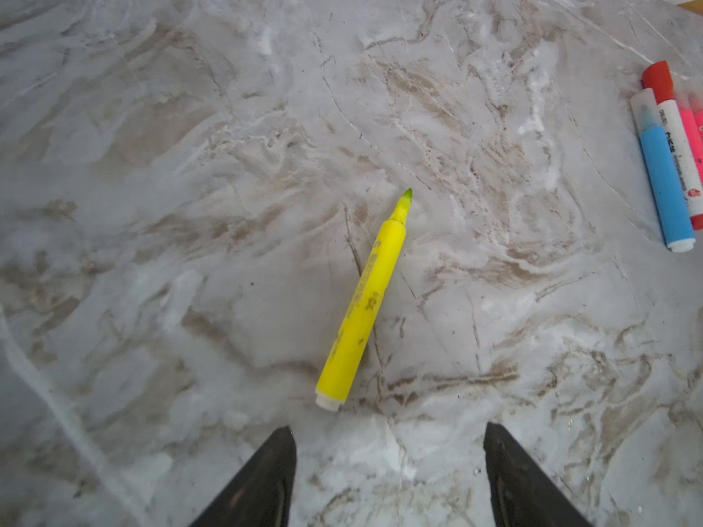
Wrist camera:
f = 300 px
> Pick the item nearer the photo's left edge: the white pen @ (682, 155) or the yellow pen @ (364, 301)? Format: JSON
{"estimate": "the yellow pen"}
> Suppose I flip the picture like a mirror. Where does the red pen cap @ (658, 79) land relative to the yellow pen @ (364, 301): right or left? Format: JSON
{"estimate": "left"}
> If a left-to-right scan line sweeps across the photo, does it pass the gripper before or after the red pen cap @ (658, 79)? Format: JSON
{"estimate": "before"}
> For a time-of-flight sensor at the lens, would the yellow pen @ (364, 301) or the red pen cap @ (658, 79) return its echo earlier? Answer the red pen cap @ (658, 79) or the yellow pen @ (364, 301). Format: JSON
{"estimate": "the yellow pen"}
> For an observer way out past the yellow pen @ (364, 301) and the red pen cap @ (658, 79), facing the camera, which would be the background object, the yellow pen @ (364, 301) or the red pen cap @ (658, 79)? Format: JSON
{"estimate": "the yellow pen"}
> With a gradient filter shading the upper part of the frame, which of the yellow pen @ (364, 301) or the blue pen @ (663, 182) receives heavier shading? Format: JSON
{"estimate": "the blue pen"}
